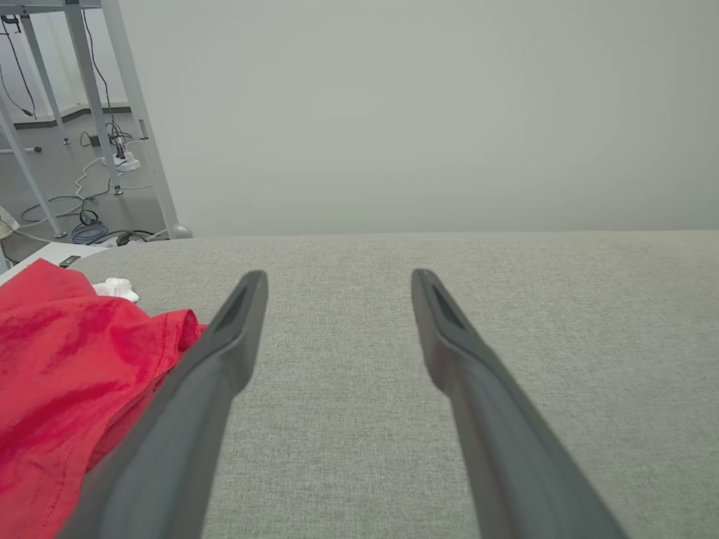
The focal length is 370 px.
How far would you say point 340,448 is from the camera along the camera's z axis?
23.7cm

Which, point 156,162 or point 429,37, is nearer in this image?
point 429,37

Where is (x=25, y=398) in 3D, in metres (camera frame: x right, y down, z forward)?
(-0.207, 0.081, 0.204)

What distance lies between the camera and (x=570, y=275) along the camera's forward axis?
395 millimetres

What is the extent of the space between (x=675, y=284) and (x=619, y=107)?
35.6cm

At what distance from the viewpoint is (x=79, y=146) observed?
6.455 ft

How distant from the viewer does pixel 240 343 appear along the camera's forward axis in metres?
0.08

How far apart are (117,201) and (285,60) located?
1263mm

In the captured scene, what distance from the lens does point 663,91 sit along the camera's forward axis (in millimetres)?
585

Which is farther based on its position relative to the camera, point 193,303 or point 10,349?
point 193,303

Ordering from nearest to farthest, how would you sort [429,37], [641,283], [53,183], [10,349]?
1. [10,349]
2. [641,283]
3. [429,37]
4. [53,183]

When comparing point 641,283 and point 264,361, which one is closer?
point 264,361

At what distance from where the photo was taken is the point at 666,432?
0.830ft

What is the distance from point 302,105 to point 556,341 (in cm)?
49.4

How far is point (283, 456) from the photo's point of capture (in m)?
0.23

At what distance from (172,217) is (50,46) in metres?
2.32

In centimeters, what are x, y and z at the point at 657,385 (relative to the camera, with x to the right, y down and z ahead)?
(21.7, 8.5, 28.2)

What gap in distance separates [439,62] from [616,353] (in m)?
0.46

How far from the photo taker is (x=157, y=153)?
62.9 centimetres

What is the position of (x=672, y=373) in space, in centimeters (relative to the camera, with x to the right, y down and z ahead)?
(23.6, 7.8, 29.2)

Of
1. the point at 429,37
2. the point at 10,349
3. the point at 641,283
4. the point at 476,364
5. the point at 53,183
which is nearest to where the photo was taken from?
the point at 476,364

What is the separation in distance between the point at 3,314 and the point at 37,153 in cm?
246.3

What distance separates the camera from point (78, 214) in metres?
1.28
